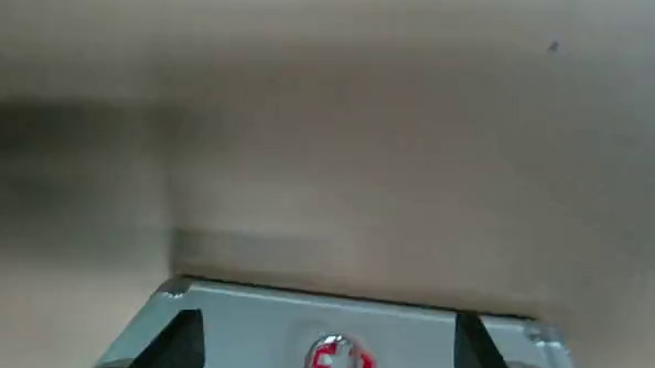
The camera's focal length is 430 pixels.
the red-marked latch depth along approach from the jaw tips = 4.7 centimetres
